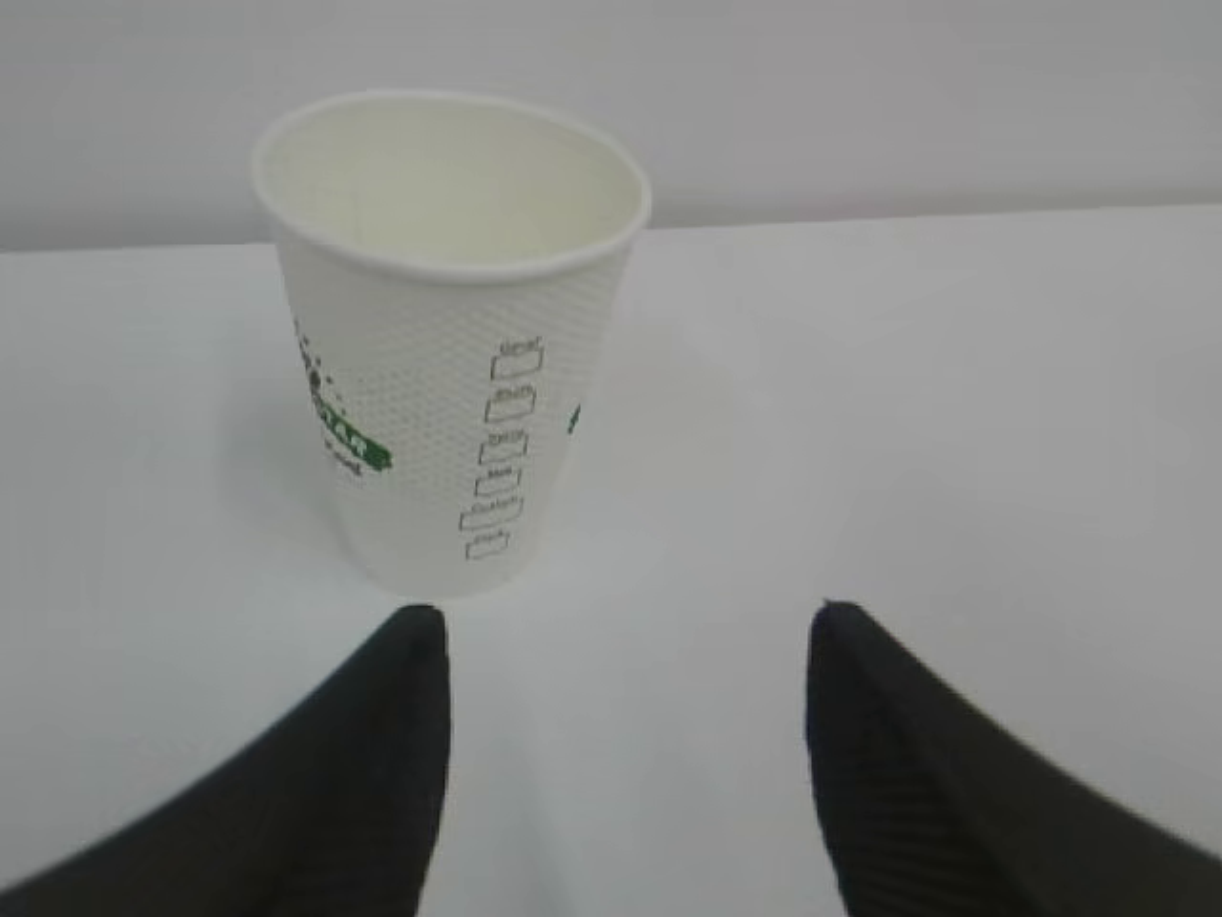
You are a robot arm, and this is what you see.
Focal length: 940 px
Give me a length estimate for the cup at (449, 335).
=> 11.6 cm
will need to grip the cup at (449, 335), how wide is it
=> 7.3 cm
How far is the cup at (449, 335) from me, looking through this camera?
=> 18.7 cm
